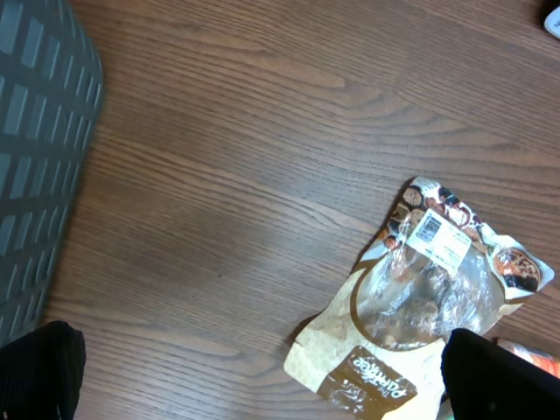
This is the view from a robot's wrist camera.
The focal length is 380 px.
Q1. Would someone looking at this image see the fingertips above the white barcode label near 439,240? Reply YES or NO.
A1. NO

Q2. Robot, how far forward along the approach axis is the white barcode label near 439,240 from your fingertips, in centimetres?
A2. 22.8 centimetres

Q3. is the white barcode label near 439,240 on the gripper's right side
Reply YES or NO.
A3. YES

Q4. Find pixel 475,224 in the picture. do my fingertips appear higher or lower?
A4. lower

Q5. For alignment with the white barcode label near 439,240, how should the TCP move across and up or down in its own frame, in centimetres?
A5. right: 16.3 centimetres; down: 10.4 centimetres

